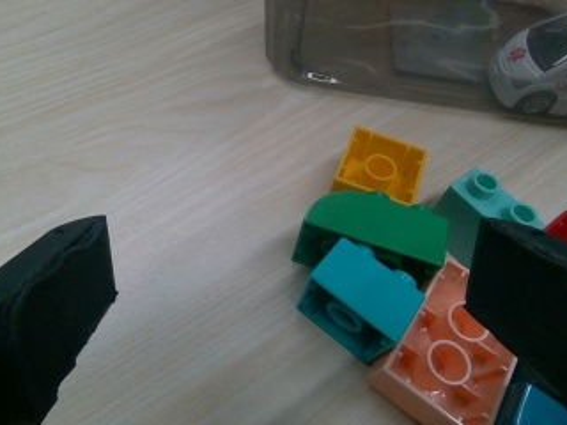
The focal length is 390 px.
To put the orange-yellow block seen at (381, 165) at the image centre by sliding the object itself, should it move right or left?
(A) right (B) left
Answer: (B)
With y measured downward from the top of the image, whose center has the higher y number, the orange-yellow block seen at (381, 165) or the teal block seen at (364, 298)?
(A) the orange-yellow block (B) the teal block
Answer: (B)
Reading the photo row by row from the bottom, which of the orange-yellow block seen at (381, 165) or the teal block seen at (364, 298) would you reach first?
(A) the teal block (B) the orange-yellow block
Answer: (A)
